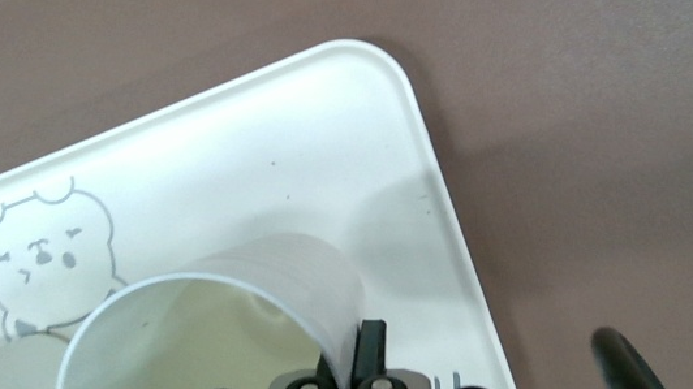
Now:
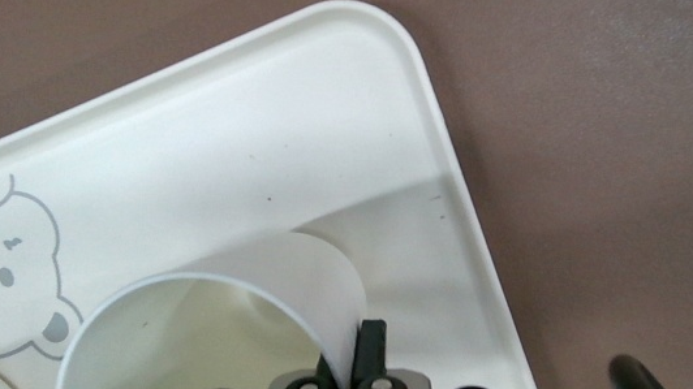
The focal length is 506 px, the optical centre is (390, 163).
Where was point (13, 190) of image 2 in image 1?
[74, 189]
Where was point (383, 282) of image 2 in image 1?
[380, 265]
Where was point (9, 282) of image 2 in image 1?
[72, 264]
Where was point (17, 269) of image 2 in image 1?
[78, 254]
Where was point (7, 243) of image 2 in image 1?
[69, 232]
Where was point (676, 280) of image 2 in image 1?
[614, 264]
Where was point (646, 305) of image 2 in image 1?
[590, 283]
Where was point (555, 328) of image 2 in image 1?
[518, 302]
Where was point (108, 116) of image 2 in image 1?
[152, 129]
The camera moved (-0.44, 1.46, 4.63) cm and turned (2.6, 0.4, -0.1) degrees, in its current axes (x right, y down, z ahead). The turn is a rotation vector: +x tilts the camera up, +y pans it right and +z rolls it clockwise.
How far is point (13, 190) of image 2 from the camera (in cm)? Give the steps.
In image 1: (74, 189)
Lens distortion: small
Without the rotation = (74, 189) rotated by (-2.6, -0.4, 0.1) degrees = (68, 212)
Parallax in x = 68 - 13 = 55 px
Pixels from centre = 68 - 390 = -322 px
Depth = (focal length * move right - pixels from centre * move ahead) / parallax = (506 * (-0.44) - (-322) * 4.63) / 55 = (-222.64 - (-1490.86)) / 55 = 1268.22 / 55 = 23.1 cm
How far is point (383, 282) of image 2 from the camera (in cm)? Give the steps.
In image 1: (380, 265)
Lens distortion: small
Without the rotation = (380, 265) rotated by (-2.6, -0.4, 0.1) degrees = (376, 289)
Parallax in x = 376 - 383 = -7 px, too small to triangulate
Depth by eye ~ 20.7 cm
